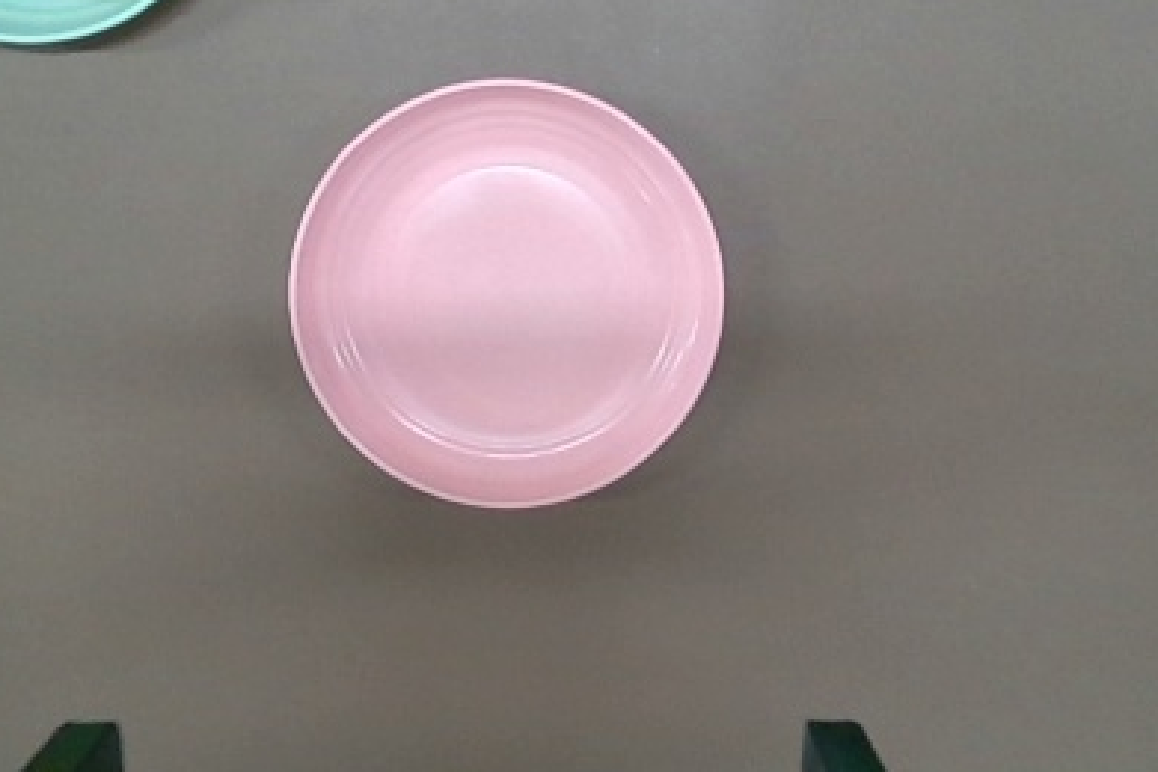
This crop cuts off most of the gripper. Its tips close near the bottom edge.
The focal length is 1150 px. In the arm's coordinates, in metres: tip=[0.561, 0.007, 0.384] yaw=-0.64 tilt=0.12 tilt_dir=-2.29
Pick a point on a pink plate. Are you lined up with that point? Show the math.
Pink plate: at (506, 256)
Going straight down, the gripper lands at: (522, 276)
Offset right in the picture ≈ -0.007 m
Offset up in the picture ≈ 0.010 m
Picture right, in the arm's axes = (cos(yaw), sin(yaw)) = (cos(-0.64), sin(-0.64)) = (0.802, -0.597)
Picture up, in the arm's axes = (-sin(yaw), cos(yaw)) = (0.597, 0.802)
Move = offset right × picture right + offset up × picture up = -0.007 × (0.802, -0.597) + 0.010 × (0.597, 0.802) = (0.000, 0.012) m
Target = tip + move = (0.561, 0.007) + (0.000, 0.012) = (0.561, 0.019) m
Length of the move = √(0.000² + 0.012²) = 0.012 m
Lined up (within 0.02 m)? 0.012 < 0.02, so yes
